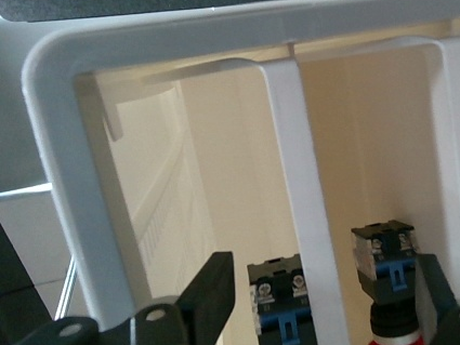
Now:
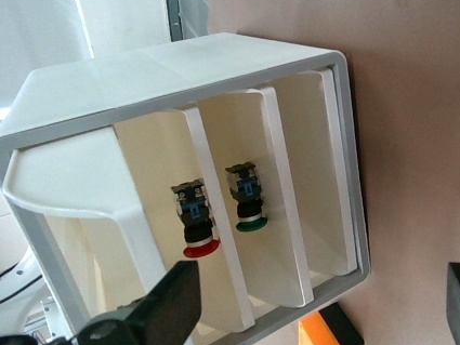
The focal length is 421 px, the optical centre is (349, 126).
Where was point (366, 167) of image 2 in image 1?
out of view
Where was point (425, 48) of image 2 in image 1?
out of view
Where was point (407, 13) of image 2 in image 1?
out of view
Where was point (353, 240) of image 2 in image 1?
out of view
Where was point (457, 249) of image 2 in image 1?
out of view
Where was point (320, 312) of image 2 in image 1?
out of view
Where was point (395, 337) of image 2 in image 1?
out of view
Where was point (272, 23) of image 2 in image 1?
out of view
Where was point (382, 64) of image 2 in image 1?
out of view
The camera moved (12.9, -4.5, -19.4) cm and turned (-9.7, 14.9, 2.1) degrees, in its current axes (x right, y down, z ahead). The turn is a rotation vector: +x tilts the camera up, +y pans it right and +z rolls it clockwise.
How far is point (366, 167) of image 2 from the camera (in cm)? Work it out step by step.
Same point in image 1: out of view, so can't triangulate
Estimated depth ≈ 45.2 cm
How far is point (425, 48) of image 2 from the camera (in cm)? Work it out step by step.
Same point in image 1: out of view, so can't triangulate
Estimated depth ≈ 32.9 cm
